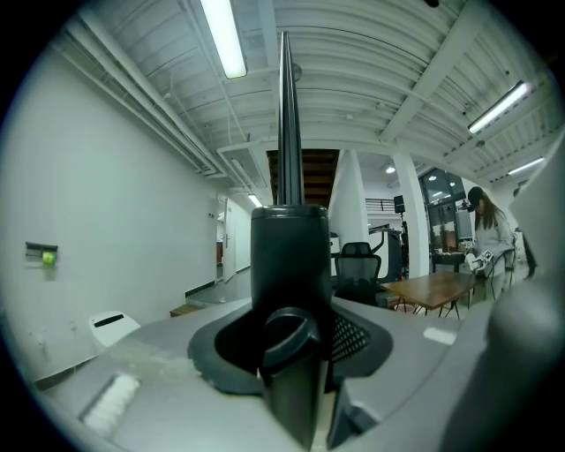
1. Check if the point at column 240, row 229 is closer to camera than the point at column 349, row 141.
no
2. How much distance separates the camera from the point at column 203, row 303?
1.65 m
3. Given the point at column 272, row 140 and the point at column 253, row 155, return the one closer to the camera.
the point at column 272, row 140
